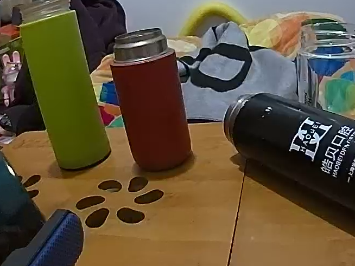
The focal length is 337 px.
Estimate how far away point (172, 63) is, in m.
0.293
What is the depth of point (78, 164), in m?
0.334
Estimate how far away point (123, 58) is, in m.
0.281
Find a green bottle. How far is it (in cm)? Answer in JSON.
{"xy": [63, 92], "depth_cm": 30.9}
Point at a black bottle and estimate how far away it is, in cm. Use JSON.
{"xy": [348, 162], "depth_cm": 20.4}
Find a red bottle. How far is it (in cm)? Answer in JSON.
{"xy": [150, 108], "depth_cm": 29.4}
